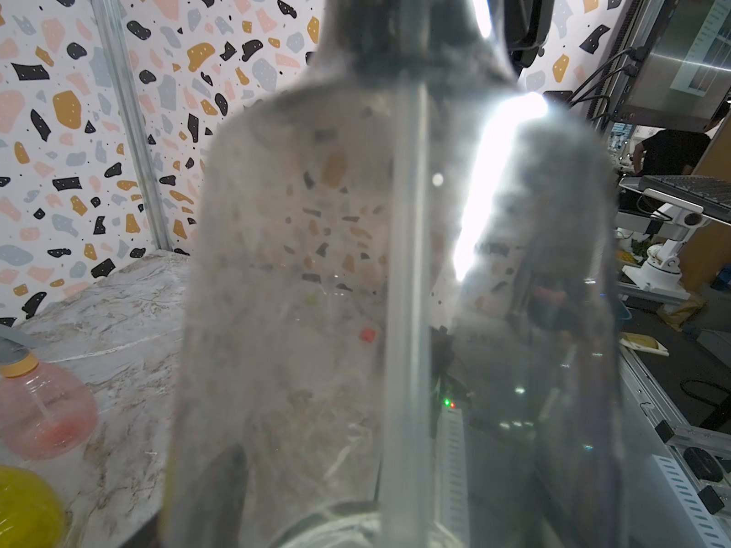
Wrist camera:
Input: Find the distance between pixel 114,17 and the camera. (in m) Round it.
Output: 0.72
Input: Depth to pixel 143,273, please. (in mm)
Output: 787
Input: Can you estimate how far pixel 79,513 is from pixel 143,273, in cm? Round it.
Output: 53
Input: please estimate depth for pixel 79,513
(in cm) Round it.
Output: 37
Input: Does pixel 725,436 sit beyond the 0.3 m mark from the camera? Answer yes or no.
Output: yes
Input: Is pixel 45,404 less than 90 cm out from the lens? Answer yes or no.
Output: yes
